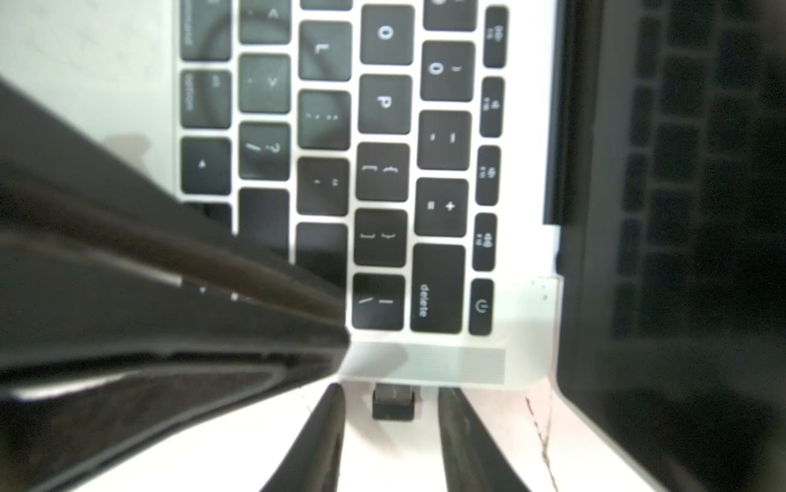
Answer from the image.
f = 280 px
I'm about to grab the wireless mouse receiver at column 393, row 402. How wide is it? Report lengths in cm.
1.4 cm.
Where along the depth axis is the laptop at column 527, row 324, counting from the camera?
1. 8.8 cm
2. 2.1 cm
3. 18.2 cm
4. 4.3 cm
1. 8.8 cm
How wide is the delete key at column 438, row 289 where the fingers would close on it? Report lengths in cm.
1.6 cm.
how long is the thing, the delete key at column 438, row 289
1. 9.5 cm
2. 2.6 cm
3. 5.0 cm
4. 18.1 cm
2. 2.6 cm
